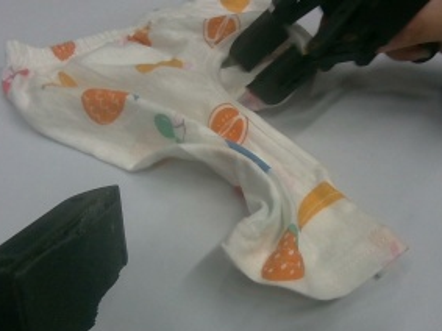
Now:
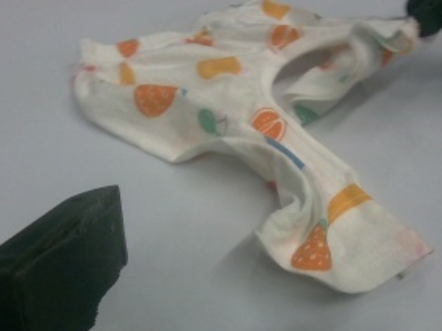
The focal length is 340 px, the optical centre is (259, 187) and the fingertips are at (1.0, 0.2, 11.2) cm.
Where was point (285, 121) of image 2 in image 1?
[245, 116]
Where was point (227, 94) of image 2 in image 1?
[179, 97]
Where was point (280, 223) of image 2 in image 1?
[248, 233]
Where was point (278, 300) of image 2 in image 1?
[251, 313]
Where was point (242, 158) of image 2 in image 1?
[206, 163]
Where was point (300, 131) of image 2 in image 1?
[264, 127]
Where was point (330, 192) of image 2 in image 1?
[300, 193]
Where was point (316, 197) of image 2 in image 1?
[284, 201]
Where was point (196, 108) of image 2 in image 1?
[150, 113]
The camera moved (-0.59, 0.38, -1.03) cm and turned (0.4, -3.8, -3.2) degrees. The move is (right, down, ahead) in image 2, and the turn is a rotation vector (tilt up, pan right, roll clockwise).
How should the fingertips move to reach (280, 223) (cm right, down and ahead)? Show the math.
Same point in image 1: (248, 233)
Lens distortion: small
Corrected for the turn = (248, 233) rotated by (-0.4, 3.8, 3.2) degrees = (268, 235)
Disparity in x = 268 - 280 = -12 px
Pixels from centre = 268 - 259 = 9 px
Depth = (focal length * move right - pixels from centre * move ahead) / disparity = (340 * (-0.59) - 9 * (-1.03)) / (-12) = (-200.6 - (-9.27)) / (-12) = -191.33 / (-12) = 15.9 cm
Right of the camera = (x - centre x) * depth / focal length = (280 - 259) * 15.9 / 340 = 1.0 cm
Down from the camera = (y - centre y) * depth / focal length = (223 - 187) * 15.9 / 340 = 1.7 cm
Offset = (right, down, depth) - fingertips = (1.0, 1.7, 15.9) - (1.0, 0.2, 11.2) = (0.0, 1.5, 4.7) cm
Would the fingertips close on that exact spot? no
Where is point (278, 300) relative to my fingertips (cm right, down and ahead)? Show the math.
Same point in image 1: (251, 313)
Lens distortion: small
Corrected for the turn = (251, 313) rotated by (-0.4, 3.8, 3.2) degrees = (266, 316)
Disparity in y = 316 - 300 = 16 px
Pixels from centre = 316 - 187 = 129 px
Depth = (focal length * move down - pixels from centre * move ahead) / disparity = (340 * 0.38 - 129 * (-1.03)) / 16 = (129.2 - (-132.87)) / 16 = 262.07 / 16 = 16.4 cm
Right of the camera = (x - centre x) * depth / focal length = (278 - 259) * 16.4 / 340 = 0.9 cm
Down from the camera = (y - centre y) * depth / focal length = (300 - 187) * 16.4 / 340 = 5.5 cm
Offset = (right, down, depth) - fingertips = (0.9, 5.5, 16.4) - (1.0, 0.2, 11.2) = (-0.1, 5.3, 5.2) cm
Would the fingertips close on that exact spot? no
